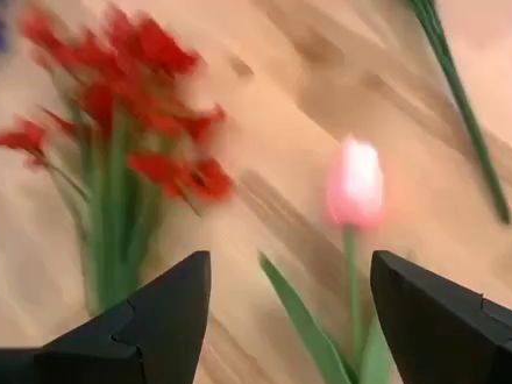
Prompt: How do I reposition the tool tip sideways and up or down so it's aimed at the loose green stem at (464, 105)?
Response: In its own frame, the gripper should go toward the loose green stem at (464, 105) by 3.8 in right and 1.4 in up.

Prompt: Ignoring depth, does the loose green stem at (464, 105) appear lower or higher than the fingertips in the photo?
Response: In the photo, the loose green stem at (464, 105) appears higher than the fingertips.

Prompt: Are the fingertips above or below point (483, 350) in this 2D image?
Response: In the 2D image, the fingertips are above point (483, 350).

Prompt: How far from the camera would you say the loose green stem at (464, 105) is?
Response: Measured from the camera, the loose green stem at (464, 105) is 8.0 in away.

